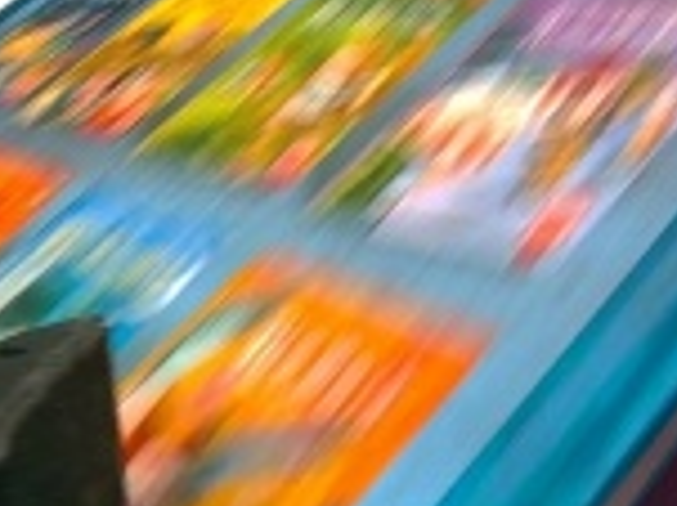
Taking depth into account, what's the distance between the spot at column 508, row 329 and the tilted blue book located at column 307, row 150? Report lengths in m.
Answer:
0.055 metres
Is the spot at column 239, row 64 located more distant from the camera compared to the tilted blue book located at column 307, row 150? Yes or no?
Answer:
Yes
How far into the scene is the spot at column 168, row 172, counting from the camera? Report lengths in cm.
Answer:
16.2 centimetres
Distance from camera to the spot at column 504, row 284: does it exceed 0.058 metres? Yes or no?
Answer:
Yes
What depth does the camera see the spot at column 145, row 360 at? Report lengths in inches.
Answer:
5.1 inches
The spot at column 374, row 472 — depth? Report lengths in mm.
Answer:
100 millimetres
